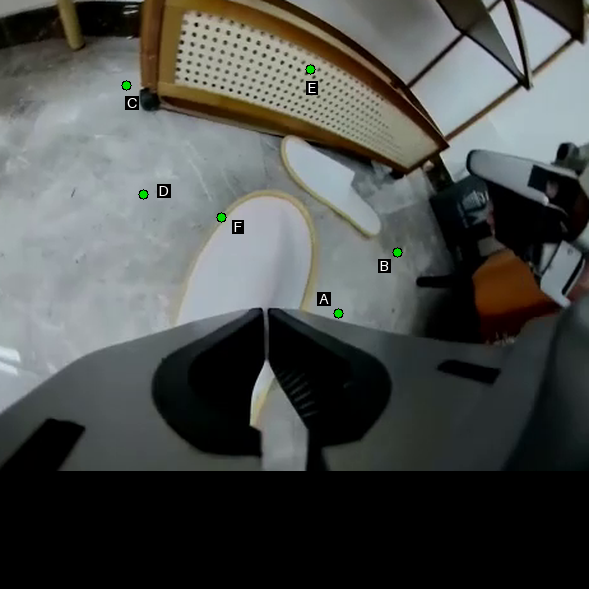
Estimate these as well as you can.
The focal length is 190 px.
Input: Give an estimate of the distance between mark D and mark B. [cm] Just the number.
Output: 51.6
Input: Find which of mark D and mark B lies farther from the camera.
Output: mark B
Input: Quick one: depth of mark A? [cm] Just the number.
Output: 30.3
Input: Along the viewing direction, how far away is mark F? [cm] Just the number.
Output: 23.8
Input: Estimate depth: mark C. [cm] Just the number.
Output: 20.0
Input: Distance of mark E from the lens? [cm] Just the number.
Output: 21.0
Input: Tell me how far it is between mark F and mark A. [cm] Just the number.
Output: 23.3
